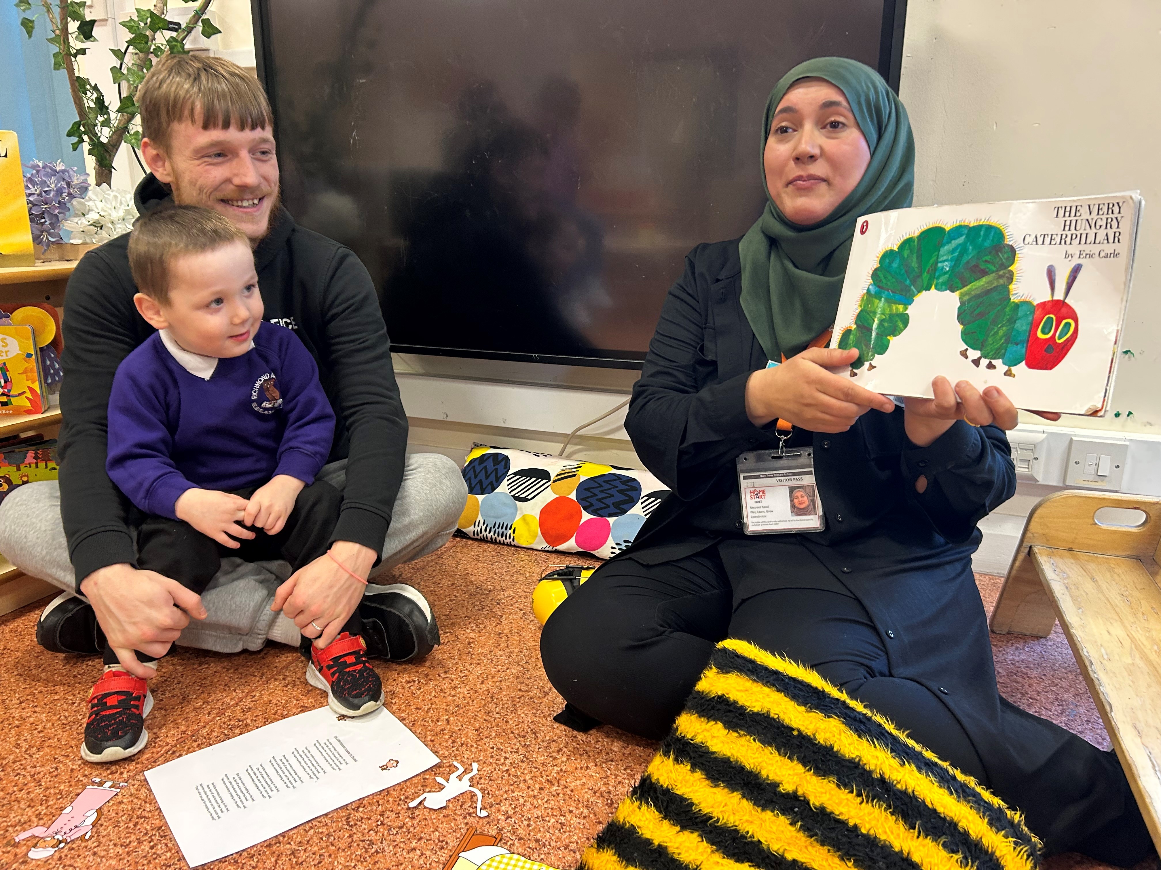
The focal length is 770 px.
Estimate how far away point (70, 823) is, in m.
0.999
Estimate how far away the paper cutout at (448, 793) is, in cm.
104.6
